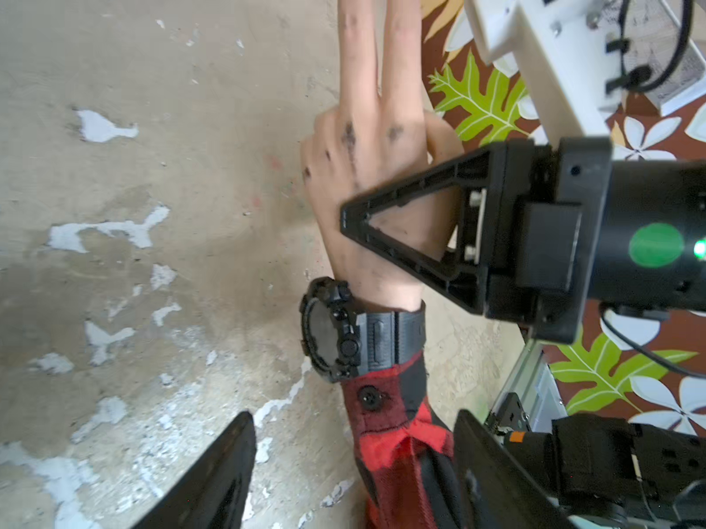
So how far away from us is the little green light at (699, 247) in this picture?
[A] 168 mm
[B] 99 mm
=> [B] 99 mm
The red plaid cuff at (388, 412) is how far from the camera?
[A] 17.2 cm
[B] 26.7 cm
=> [A] 17.2 cm
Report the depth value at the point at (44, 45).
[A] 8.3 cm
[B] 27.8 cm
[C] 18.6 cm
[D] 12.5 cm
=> [C] 18.6 cm
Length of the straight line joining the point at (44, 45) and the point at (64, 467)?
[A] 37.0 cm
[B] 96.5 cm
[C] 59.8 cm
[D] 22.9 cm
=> [D] 22.9 cm
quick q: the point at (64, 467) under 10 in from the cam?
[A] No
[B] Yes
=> [B] Yes
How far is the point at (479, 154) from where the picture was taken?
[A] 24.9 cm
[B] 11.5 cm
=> [B] 11.5 cm
